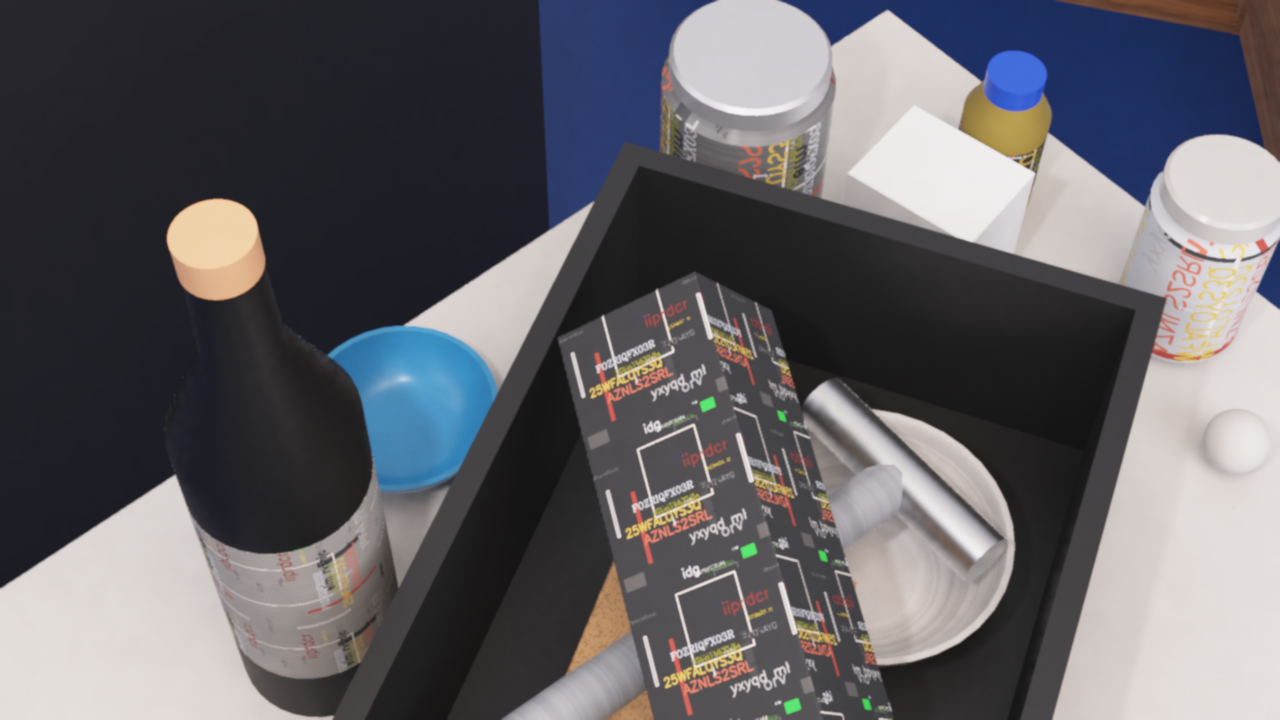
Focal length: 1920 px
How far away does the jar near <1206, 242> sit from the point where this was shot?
Close to 90.9 cm.
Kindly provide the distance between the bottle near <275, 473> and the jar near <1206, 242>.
Looks like 46.0 cm.
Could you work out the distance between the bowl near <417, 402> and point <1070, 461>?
My estimate is 32.6 cm.
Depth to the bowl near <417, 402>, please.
The bowl near <417, 402> sits about 96.4 cm away.
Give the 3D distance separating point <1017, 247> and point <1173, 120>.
It's about 106.9 cm.
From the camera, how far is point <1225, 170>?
Close to 91.4 cm.
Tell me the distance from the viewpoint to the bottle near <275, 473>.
Roughly 71.1 cm.
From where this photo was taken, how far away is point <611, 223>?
It's about 88.4 cm away.
